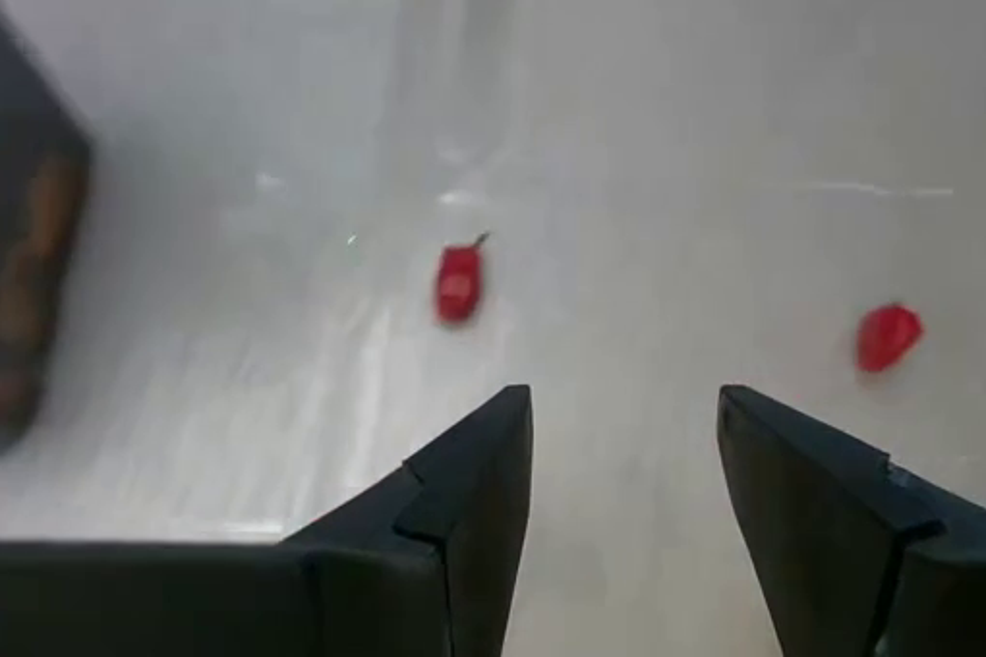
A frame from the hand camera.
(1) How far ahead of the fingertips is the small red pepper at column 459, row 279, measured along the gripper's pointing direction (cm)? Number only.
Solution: 19.4
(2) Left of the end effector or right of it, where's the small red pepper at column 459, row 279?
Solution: left
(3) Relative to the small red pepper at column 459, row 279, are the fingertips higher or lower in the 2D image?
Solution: lower
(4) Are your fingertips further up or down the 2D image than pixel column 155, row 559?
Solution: up
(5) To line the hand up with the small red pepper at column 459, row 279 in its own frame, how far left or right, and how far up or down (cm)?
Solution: left 6.4, down 3.2
